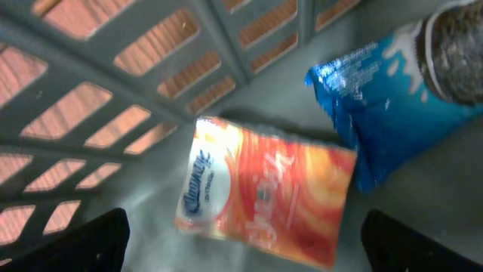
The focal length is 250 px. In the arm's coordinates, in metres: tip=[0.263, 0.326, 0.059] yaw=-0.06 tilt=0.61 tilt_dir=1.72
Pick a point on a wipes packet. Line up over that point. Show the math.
Wipes packet: at (262, 197)
Spot straight below the gripper: (243, 219)
Gap right in the picture ≈ 0.008 m
Gap up in the picture ≈ 0.008 m
Picture right, in the arm's axes = (cos(yaw), sin(yaw)) = (cos(-0.06), sin(-0.06)) = (0.998, -0.060)
Picture up, in the arm's axes = (-sin(yaw), cos(yaw)) = (0.060, 0.998)
Move = gap right · picture right + gap up · picture up = 0.008 · (0.998, -0.060) + 0.008 · (0.060, 0.998) = (0.008, 0.008) m
New position = tip + move = (0.263, 0.326) + (0.008, 0.008) = (0.271, 0.334) m
Length of the move = √(0.008² + 0.008²) = 0.011 m
Already lined up (within 0.02 m)? 0.011 < 0.02, so yes
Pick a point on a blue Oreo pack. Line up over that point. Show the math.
Blue Oreo pack: at (400, 90)
Spot straight below the gripper: (243, 219)
Gap right in the picture ≈ 0.066 m
Gap up in the picture ≈ 0.054 m
Picture right, in the arm's axes = (cos(yaw), sin(yaw)) = (cos(-0.06), sin(-0.06)) = (0.998, -0.060)
Picture up, in the arm's axes = (-sin(yaw), cos(yaw)) = (0.060, 0.998)
Move = gap right · picture right + gap up · picture up = 0.066 · (0.998, -0.060) + 0.054 · (0.060, 0.998) = (0.069, 0.050) m
New position = tip + move = (0.263, 0.326) + (0.069, 0.050) = (0.332, 0.376) m
Length of the move = √(0.069² + 0.050²) = 0.085 m
Already lined up (within 0.02 m)? 0.085 ≥ 0.02, so no
